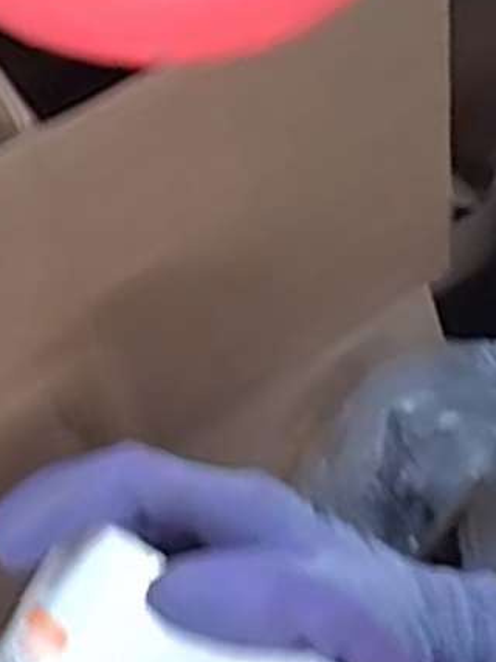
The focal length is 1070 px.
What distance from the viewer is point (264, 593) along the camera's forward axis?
0.996ft

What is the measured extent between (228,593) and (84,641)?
53 mm

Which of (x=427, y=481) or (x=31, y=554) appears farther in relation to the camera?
(x=427, y=481)

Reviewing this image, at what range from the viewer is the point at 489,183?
0.881m

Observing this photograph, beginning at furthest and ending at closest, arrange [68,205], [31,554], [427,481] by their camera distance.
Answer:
1. [427,481]
2. [68,205]
3. [31,554]

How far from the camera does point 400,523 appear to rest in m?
0.722

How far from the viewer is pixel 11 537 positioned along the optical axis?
1.127ft

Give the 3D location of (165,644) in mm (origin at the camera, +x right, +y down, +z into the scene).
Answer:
(-23, 88, 315)

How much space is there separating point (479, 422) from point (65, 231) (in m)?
0.307

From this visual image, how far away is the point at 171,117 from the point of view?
0.435 meters

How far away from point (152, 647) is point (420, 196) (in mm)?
333

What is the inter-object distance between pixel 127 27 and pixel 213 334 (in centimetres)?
17.3

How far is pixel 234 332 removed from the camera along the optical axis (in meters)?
0.567

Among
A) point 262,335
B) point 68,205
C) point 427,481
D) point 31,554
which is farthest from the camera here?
point 427,481

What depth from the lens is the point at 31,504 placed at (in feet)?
1.135

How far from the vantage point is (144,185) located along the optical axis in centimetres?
44.8

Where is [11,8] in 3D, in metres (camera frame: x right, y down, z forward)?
(-0.097, -0.132, 0.430)

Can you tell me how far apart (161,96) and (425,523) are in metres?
0.396

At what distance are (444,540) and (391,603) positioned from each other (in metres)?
0.392

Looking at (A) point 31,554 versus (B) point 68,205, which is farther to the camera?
(B) point 68,205

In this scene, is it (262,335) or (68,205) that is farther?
(262,335)

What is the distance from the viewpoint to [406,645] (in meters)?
0.333

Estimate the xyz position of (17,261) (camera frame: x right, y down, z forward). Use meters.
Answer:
(-0.090, -0.028, 0.422)
